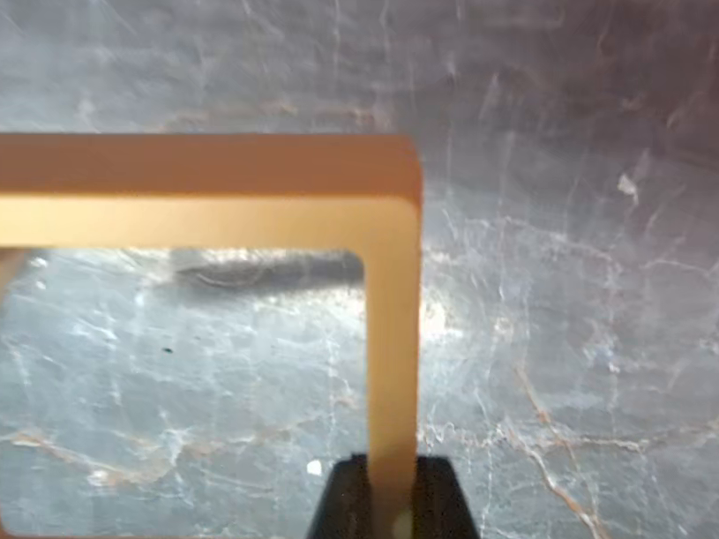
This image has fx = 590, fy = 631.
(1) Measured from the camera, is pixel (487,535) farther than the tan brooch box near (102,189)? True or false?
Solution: True.
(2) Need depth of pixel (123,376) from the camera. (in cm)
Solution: I'd estimate 19.2 cm.
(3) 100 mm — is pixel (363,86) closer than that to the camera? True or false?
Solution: False.
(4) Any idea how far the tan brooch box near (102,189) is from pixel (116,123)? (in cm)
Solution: Best guess: 10.2 cm.
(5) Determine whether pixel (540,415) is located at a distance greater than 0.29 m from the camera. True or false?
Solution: False.
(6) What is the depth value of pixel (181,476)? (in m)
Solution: Somewhere near 0.205 m.
